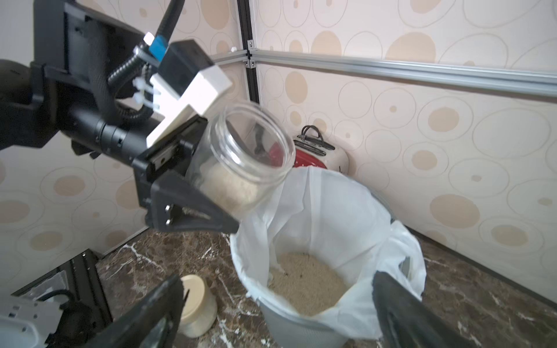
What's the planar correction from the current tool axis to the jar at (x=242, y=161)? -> Left: 2.7 centimetres; up: 3.1 centimetres
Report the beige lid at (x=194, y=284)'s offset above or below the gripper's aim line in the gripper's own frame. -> Down: 29.0 centimetres
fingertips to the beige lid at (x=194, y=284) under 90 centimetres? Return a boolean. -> True
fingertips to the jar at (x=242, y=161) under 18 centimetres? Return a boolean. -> True
